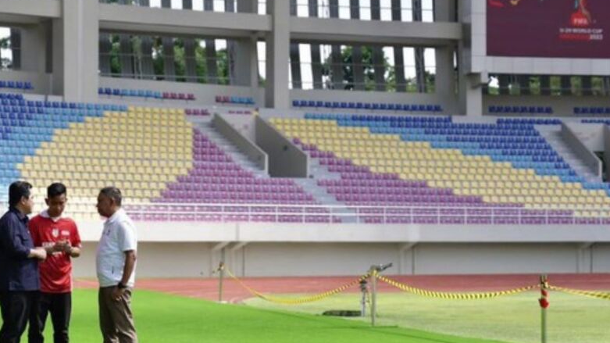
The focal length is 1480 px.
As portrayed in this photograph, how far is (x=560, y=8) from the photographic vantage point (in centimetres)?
5214

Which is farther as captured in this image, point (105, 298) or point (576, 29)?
point (576, 29)

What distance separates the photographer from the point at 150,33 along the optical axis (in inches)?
2103

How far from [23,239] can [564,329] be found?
35.7 feet

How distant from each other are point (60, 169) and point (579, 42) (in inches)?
775

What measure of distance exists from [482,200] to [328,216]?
6083 millimetres

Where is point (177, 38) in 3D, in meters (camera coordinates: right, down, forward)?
(-4.75, -4.95, 55.18)

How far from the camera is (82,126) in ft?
153

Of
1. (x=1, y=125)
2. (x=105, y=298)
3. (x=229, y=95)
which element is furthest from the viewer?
(x=229, y=95)

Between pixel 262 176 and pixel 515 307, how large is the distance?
19.8 m

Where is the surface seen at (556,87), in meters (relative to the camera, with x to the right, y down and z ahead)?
(9.88, -3.31, 58.20)

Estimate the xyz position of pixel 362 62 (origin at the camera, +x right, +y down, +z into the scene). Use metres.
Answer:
(2.27, -4.26, 58.17)

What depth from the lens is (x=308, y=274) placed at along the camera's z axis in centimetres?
4353

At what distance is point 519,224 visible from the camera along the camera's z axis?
45051 millimetres

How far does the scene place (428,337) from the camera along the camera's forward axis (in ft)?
60.8

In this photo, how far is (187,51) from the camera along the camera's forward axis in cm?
5524

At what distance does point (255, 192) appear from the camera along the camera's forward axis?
45025 mm

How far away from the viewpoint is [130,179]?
4392 cm

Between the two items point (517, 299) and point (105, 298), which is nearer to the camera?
point (105, 298)

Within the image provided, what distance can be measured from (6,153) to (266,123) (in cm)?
988

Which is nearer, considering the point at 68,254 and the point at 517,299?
the point at 68,254

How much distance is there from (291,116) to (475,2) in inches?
300

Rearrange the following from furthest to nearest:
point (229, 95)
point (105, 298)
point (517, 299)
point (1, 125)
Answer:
point (229, 95) > point (1, 125) > point (517, 299) > point (105, 298)
